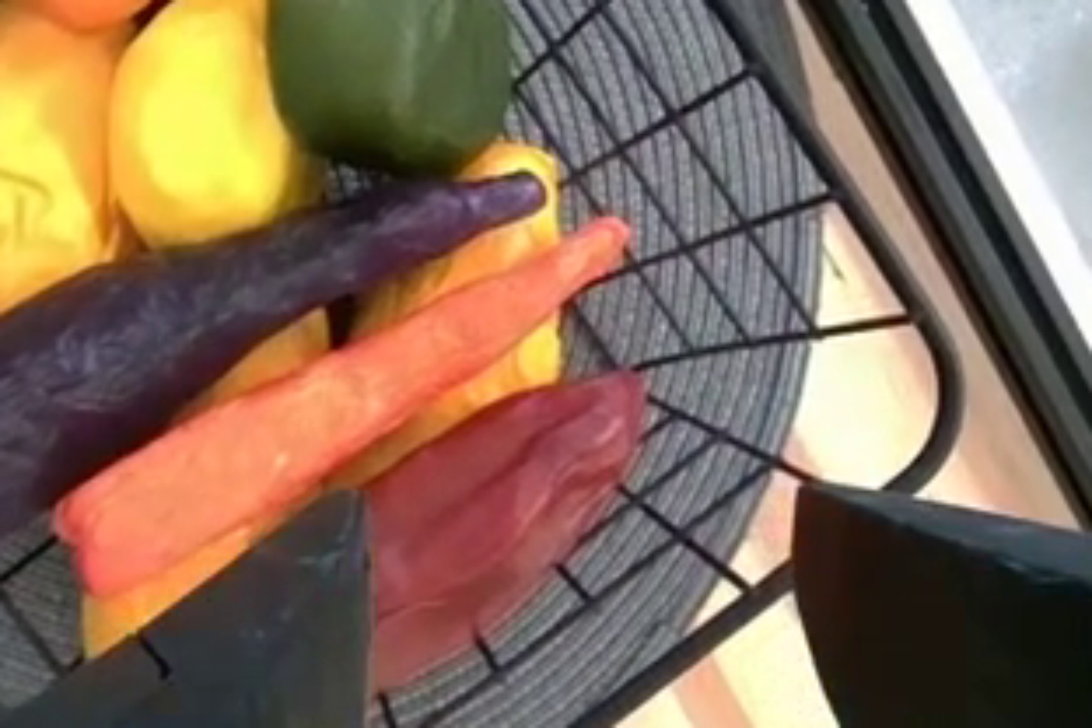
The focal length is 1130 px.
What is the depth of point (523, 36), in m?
0.34
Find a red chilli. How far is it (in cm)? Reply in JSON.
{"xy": [516, 495], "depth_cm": 26.0}
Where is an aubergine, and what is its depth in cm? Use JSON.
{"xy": [148, 337], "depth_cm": 23.5}
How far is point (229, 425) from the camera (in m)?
0.24
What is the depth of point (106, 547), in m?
0.23
